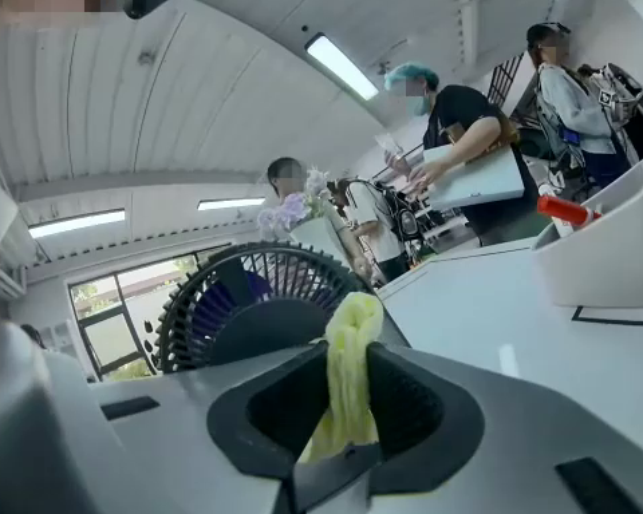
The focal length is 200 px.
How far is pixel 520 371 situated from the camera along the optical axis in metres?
0.102

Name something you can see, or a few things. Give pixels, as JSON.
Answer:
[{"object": "white container", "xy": [606, 248]}]

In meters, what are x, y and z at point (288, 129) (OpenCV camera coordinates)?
(-0.494, -1.755, 2.502)

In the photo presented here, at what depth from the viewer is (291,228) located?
1.311 ft

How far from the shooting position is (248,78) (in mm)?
1520

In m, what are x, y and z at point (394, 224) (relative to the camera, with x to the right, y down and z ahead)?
(0.450, -0.202, 1.182)

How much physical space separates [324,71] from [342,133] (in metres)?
1.440

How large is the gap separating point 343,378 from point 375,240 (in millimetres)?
1151

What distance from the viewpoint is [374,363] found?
0.090 metres

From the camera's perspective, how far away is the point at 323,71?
1628 mm

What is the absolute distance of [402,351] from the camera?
0.279 feet

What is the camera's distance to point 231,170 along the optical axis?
284.3 centimetres

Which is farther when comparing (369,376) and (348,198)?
(348,198)

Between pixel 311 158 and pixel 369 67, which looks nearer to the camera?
pixel 369 67

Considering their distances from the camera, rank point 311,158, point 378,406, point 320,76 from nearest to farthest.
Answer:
point 378,406 → point 320,76 → point 311,158

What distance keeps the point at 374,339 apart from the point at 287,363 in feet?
0.151

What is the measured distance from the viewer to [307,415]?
0.281ft

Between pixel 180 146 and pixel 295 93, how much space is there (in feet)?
4.795
